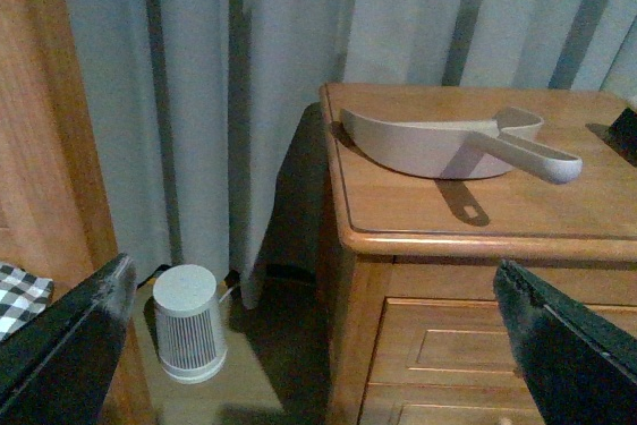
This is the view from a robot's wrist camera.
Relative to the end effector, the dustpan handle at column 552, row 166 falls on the right.
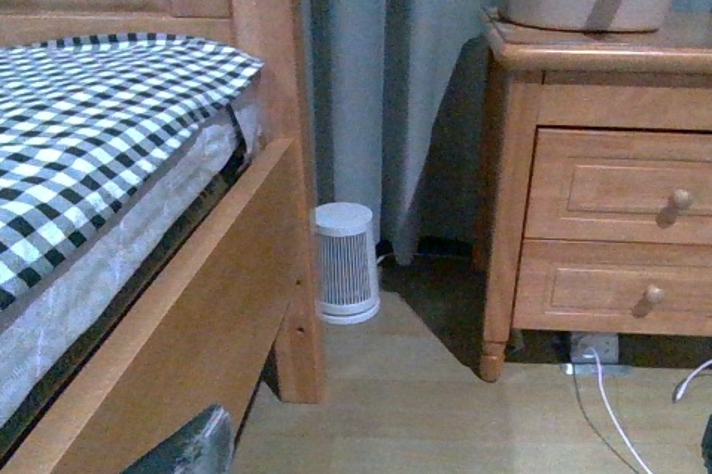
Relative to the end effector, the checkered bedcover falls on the left.
